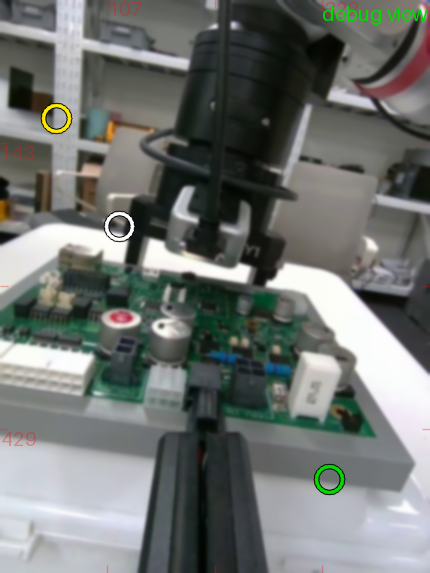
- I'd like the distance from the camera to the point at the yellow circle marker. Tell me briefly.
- Somewhere near 215.9 cm.
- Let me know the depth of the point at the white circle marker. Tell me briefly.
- 168.3 cm.
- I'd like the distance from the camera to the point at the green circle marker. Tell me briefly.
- Roughly 12.9 cm.
